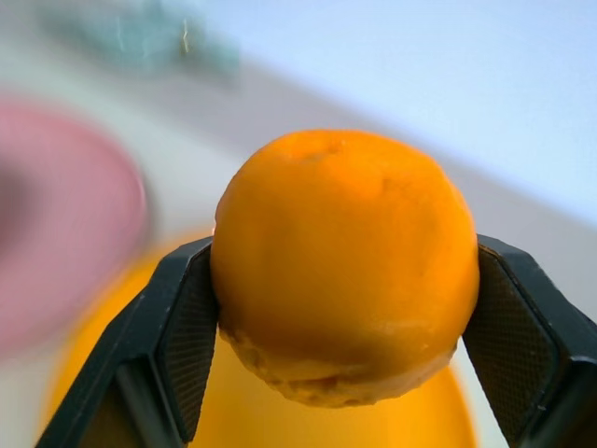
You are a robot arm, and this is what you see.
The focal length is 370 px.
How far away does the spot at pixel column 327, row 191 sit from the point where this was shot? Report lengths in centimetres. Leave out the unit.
7.1

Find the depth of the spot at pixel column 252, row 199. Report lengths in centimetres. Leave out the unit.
7.6

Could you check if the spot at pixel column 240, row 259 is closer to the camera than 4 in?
Yes.

